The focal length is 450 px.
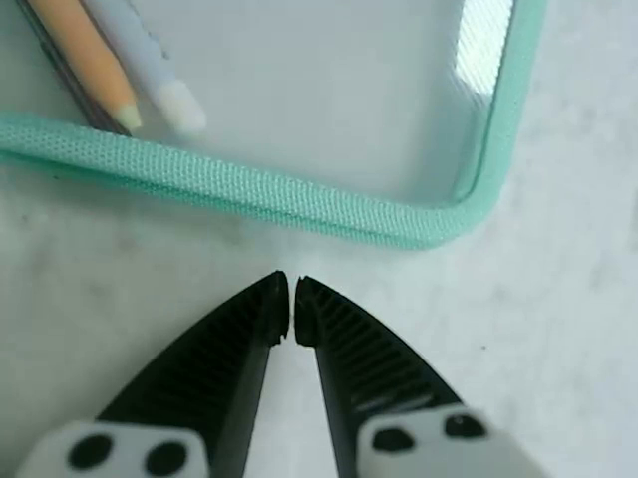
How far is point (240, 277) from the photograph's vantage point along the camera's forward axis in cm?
14.4

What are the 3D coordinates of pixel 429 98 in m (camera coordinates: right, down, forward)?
(0.034, -0.048, 0.153)

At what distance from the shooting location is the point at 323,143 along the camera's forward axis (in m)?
0.147

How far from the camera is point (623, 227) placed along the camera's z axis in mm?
162

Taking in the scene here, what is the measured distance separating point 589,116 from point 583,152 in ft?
0.043

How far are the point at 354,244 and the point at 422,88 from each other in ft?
0.191

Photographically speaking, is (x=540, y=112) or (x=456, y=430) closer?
(x=456, y=430)

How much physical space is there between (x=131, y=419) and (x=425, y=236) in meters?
0.097

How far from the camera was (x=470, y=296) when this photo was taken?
15.4cm

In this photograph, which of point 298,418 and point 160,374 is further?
point 298,418

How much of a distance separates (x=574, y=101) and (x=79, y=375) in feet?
0.618

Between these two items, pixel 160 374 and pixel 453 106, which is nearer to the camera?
pixel 160 374

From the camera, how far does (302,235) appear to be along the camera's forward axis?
0.148m

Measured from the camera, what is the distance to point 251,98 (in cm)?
14.8

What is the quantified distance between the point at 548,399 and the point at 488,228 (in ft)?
0.203

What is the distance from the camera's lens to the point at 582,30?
16.4cm

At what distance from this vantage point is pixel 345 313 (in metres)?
0.116

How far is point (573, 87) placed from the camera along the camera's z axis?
0.162 m

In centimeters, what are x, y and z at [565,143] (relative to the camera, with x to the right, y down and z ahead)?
(8.4, -3.4, 16.0)

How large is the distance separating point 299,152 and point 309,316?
0.055 meters

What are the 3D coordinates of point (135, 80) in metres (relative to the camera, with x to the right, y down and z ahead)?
(-0.061, -0.051, 0.143)
